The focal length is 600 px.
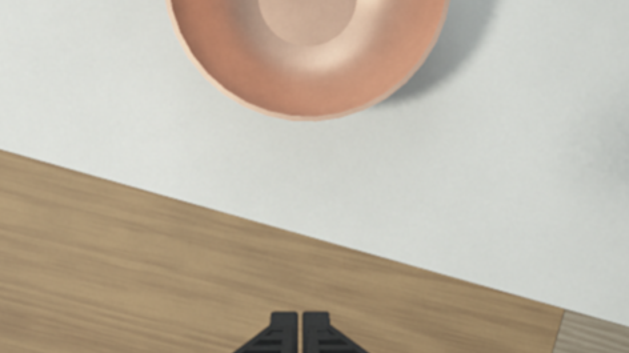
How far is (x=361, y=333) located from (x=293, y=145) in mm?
148

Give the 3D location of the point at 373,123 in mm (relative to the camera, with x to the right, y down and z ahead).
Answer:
(42, -38, 432)

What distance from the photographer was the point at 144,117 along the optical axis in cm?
42.9

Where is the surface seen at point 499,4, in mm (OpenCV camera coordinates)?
(129, -121, 424)

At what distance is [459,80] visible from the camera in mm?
429

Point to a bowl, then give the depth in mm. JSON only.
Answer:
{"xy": [307, 11], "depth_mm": 419}

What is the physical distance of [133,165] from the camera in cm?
43.3

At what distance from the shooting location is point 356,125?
1.417 ft

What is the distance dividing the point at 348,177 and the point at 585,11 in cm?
20.4

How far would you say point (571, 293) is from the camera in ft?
1.467

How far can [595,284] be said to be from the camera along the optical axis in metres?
0.447

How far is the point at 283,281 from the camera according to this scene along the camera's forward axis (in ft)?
1.458

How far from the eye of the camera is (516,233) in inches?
17.40

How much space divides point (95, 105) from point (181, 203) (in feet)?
0.302
